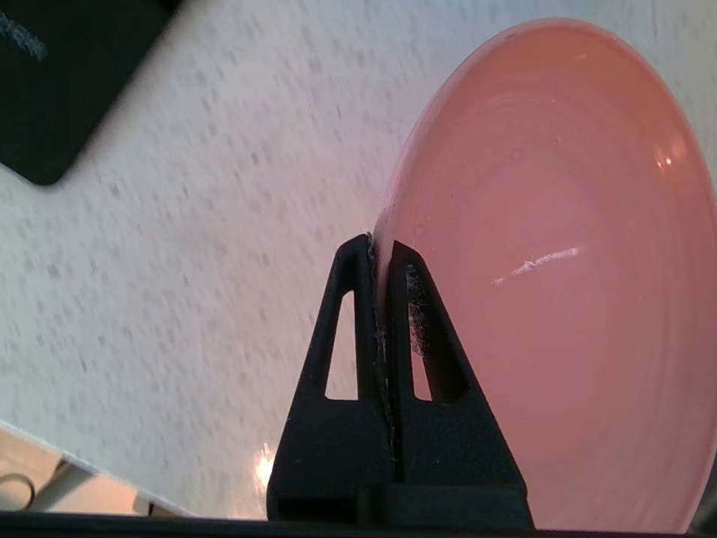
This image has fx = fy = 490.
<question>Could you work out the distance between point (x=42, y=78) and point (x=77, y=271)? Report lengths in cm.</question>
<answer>About 8 cm, straight-line.</answer>
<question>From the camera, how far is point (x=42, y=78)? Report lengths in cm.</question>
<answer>Close to 18 cm.</answer>
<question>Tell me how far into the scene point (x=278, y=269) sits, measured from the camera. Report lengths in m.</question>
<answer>Roughly 0.22 m.</answer>
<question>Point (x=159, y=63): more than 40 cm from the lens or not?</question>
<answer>nope</answer>
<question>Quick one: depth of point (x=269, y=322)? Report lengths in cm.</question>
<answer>That's 22 cm.</answer>
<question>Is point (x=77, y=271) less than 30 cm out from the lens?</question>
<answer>yep</answer>
